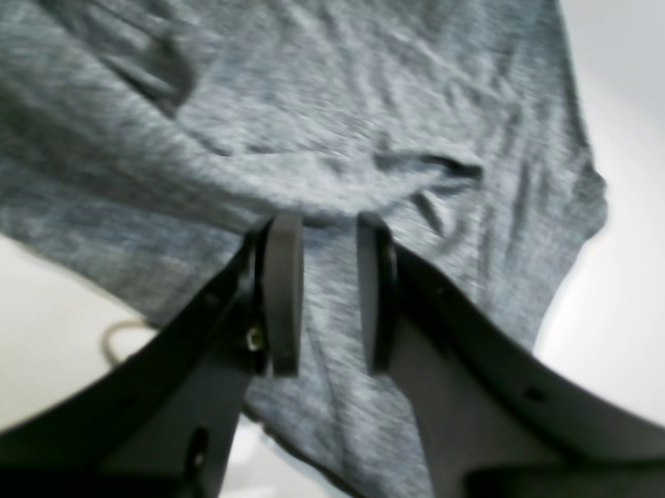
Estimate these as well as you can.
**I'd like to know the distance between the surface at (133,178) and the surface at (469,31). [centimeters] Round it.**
21 centimeters

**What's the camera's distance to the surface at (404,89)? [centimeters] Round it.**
22 centimeters

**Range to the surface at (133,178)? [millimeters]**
171 millimeters

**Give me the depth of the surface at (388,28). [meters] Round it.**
0.22 meters

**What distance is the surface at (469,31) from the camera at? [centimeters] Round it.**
23 centimeters

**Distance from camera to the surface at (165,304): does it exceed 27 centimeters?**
no

